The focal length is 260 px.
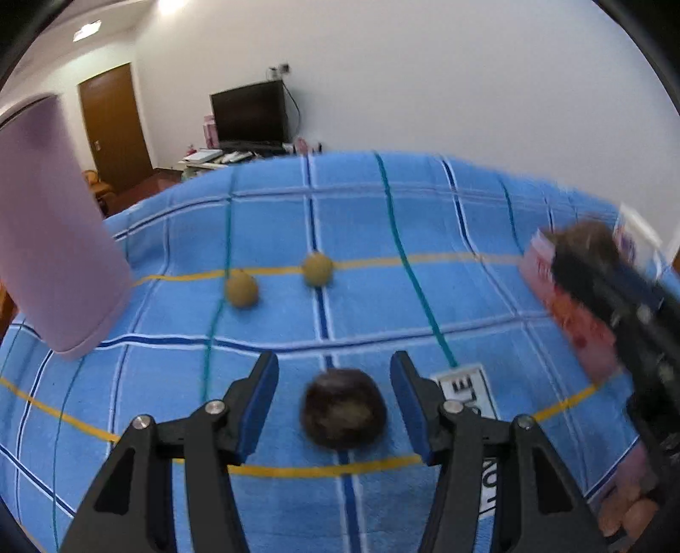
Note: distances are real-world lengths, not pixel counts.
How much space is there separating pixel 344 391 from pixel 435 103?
4.321 ft

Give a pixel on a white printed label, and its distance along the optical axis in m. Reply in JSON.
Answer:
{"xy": [466, 389], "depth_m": 0.138}

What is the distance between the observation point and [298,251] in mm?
229

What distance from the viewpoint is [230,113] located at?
1.470 metres

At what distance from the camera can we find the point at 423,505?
9.2cm

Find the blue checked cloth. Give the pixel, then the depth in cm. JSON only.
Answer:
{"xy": [468, 298], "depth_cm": 19.3}

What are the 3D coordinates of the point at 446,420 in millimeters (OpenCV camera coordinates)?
(36, 41, 69)

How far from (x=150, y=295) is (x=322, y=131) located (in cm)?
152.5

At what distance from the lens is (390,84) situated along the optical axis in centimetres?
97.2

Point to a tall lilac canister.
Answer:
[51, 238]

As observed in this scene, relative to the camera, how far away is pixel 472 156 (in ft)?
3.225

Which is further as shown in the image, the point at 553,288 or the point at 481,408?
the point at 553,288

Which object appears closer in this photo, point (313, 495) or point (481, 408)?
point (313, 495)

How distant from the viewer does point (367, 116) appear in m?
1.164

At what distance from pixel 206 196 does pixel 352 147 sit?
134.5 centimetres

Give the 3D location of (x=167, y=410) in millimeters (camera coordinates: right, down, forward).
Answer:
(-103, 74, 126)

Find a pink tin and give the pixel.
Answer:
(565, 315)

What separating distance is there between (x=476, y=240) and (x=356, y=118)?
1.314m

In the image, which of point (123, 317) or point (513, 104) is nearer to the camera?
point (123, 317)

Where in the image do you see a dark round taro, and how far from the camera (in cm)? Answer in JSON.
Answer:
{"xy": [343, 409], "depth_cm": 11.1}

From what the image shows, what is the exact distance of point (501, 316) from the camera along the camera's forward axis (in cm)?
17.8

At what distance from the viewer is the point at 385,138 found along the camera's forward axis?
3.912 ft
